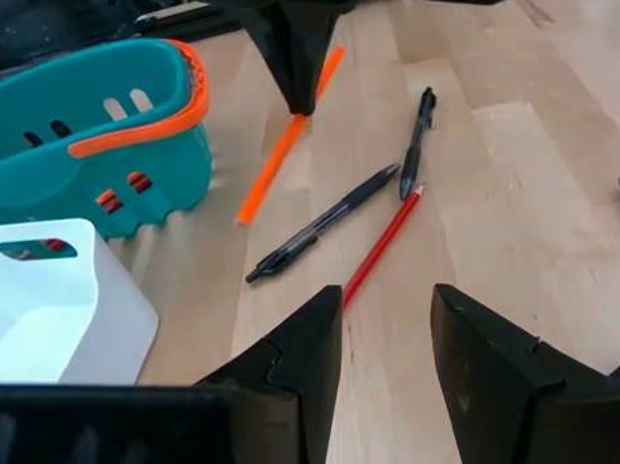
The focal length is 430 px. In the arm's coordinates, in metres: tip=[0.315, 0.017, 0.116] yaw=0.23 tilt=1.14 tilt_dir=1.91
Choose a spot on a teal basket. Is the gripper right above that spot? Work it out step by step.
Teal basket: at (75, 144)
Spot straight below the gripper: (433, 461)
Gap right in the picture: about -0.191 m
Gap up in the picture: about 0.162 m
Picture right, in the arm's axes = (cos(yaw), sin(yaw)) = (cos(0.23), sin(0.23)) = (0.974, 0.228)
Picture up, in the arm's axes = (-sin(yaw), cos(yaw)) = (-0.228, 0.974)
Move = gap right * picture right + gap up * picture up = -0.191 * (0.974, 0.228) + 0.162 * (-0.228, 0.974) = (-0.223, 0.114) m
Target = tip + move = (0.315, 0.017) + (-0.223, 0.114) = (0.092, 0.131) m
Distance to move = sqrt((-0.223)^2 + 0.114^2) = 0.250 m
Lined up (within 0.02 m)? 0.250 >= 0.02, so no
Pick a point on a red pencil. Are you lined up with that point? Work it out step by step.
Red pencil: at (409, 204)
Spot straight below the gripper: (433, 461)
Gap right in the picture: about 0.006 m (measured parallel to the ground, though from here the point appears left of the landing spot)
Gap up in the picture: about 0.165 m
Picture right, in the arm's axes = (cos(yaw), sin(yaw)) = (cos(0.23), sin(0.23)) = (0.974, 0.228)
Picture up, in the arm's axes = (-sin(yaw), cos(yaw)) = (-0.228, 0.974)
Move = gap right * picture right + gap up * picture up = 0.006 * (0.974, 0.228) + 0.165 * (-0.228, 0.974) = (-0.032, 0.162) m
Target = tip + move = (0.315, 0.017) + (-0.032, 0.162) = (0.283, 0.179) m
Distance to move = sqrt((-0.032)^2 + 0.162^2) = 0.165 m
Lined up (within 0.02 m)? 0.165 >= 0.02, so no
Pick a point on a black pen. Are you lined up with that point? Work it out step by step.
Black pen: at (276, 262)
Spot straight below the gripper: (433, 461)
Gap right in the picture: about -0.088 m
Gap up in the picture: about 0.127 m
Picture right, in the arm's axes = (cos(yaw), sin(yaw)) = (cos(0.23), sin(0.23)) = (0.974, 0.228)
Picture up, in the arm's axes = (-sin(yaw), cos(yaw)) = (-0.228, 0.974)
Move = gap right * picture right + gap up * picture up = -0.088 * (0.974, 0.228) + 0.127 * (-0.228, 0.974) = (-0.115, 0.104) m
Target = tip + move = (0.315, 0.017) + (-0.115, 0.104) = (0.200, 0.121) m
Distance to move = sqrt((-0.115)^2 + 0.104^2) = 0.155 m
Lined up (within 0.02 m)? 0.155 >= 0.02, so no
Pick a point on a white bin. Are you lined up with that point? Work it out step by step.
White bin: at (45, 322)
Spot straight below the gripper: (433, 461)
Gap right in the picture: about -0.259 m
Gap up in the picture: about 0.102 m
Picture right, in the arm's axes = (cos(yaw), sin(yaw)) = (cos(0.23), sin(0.23)) = (0.974, 0.228)
Picture up, in the arm's axes = (-sin(yaw), cos(yaw)) = (-0.228, 0.974)
Move = gap right * picture right + gap up * picture up = -0.259 * (0.974, 0.228) + 0.102 * (-0.228, 0.974) = (-0.276, 0.040) m
Target = tip + move = (0.315, 0.017) + (-0.276, 0.040) = (0.039, 0.057) m
Distance to move = sqrt((-0.276)^2 + 0.040^2) = 0.279 m
Lined up (within 0.02 m)? 0.279 >= 0.02, so no
